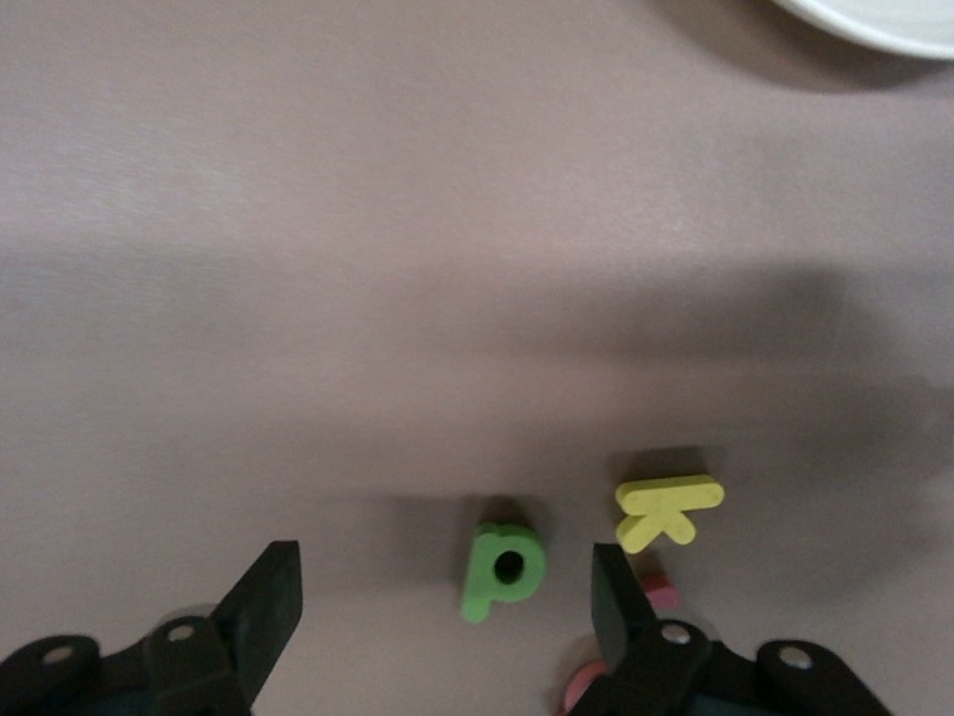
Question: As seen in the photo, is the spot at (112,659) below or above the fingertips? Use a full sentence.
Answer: The spot at (112,659) appears below the fingertips in the photo.

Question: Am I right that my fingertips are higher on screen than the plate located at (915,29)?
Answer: No.

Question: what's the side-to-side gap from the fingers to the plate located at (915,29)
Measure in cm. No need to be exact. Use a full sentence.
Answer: Seen from the wrist camera, the plate is offset from the fingertips by 12 cm right.

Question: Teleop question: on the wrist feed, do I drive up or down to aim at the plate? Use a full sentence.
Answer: To aim directly at the plate, the end effector must shift, in its own camera frame, up.

